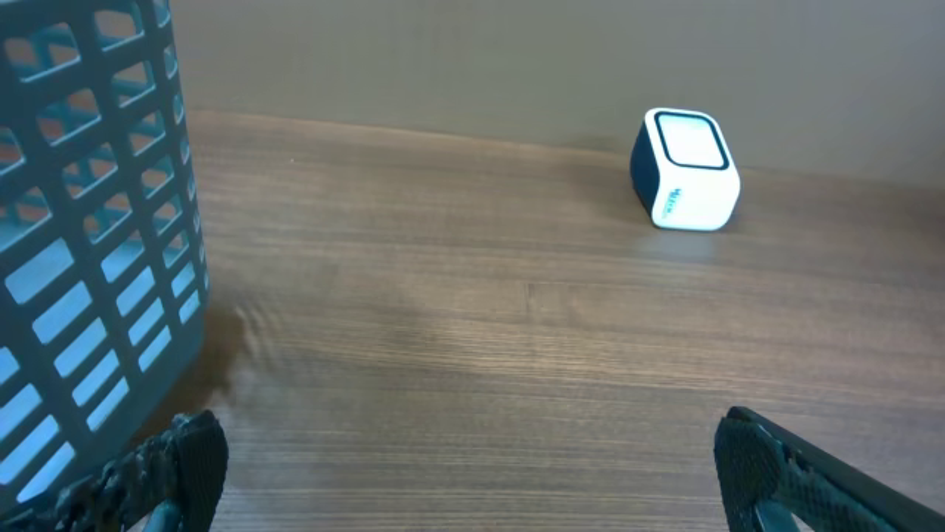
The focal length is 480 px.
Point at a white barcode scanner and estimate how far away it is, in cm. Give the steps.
Pixel: (684, 175)
Opposite edges: (631, 169), (736, 169)
Span in pixels = 736 - 631 = 105 px
Actual span ≈ 10.7 cm
Distance from the camera = focal length · actual span / span in pixels = 480 · 10.7 / 105 = 48.9 cm
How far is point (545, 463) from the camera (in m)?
0.292
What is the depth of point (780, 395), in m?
0.353
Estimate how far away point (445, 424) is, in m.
0.304
